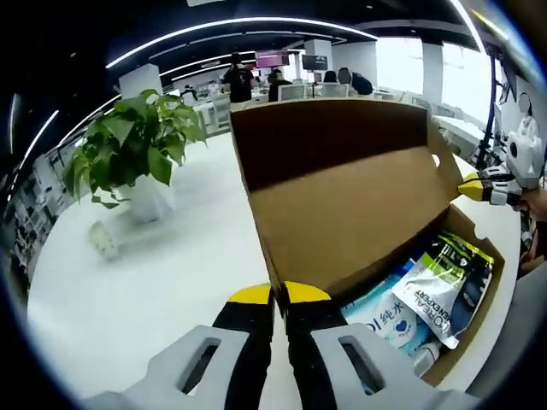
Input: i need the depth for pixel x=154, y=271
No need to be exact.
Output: 26 centimetres.
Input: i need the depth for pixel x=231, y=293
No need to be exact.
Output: 23 centimetres.
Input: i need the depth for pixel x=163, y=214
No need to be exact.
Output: 38 centimetres.
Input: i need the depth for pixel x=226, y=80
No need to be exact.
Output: 208 centimetres.
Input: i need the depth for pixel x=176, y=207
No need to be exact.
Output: 41 centimetres.
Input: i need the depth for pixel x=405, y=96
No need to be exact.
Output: 331 centimetres.
